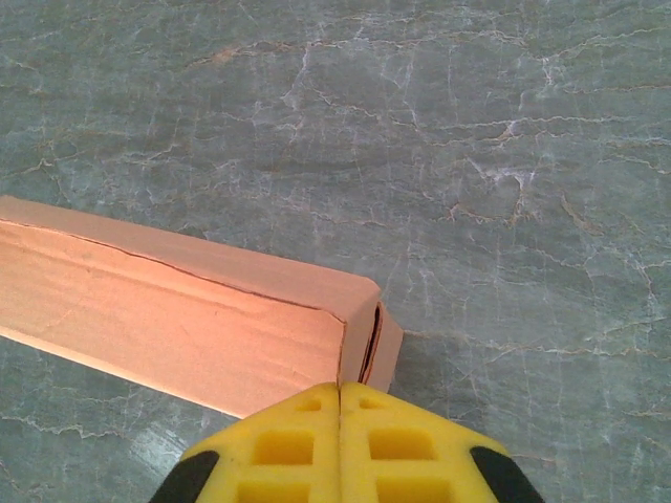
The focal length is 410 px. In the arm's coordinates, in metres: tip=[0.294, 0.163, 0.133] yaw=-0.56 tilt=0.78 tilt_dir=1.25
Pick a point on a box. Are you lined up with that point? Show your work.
Box: at (178, 313)
Going straight down, the gripper lands at: (395, 387)
Gap right in the image ≈ -0.048 m
Gap up in the image ≈ 0.022 m
Image right, in the arm's axes = (cos(yaw), sin(yaw)) = (cos(-0.56), sin(-0.56)) = (0.847, -0.531)
Image up, in the arm's axes = (-sin(yaw), cos(yaw)) = (0.531, 0.847)
Move = gap right × image right + gap up × image up = -0.048 × (0.847, -0.531) + 0.022 × (0.531, 0.847) = (-0.029, 0.044) m
New position = tip + move = (0.294, 0.163) + (-0.029, 0.044) = (0.265, 0.207) m
Length of the move = √((-0.029)² + 0.044²) = 0.053 m
Lined up (within 0.02 m)? 0.053 ≥ 0.02, so no
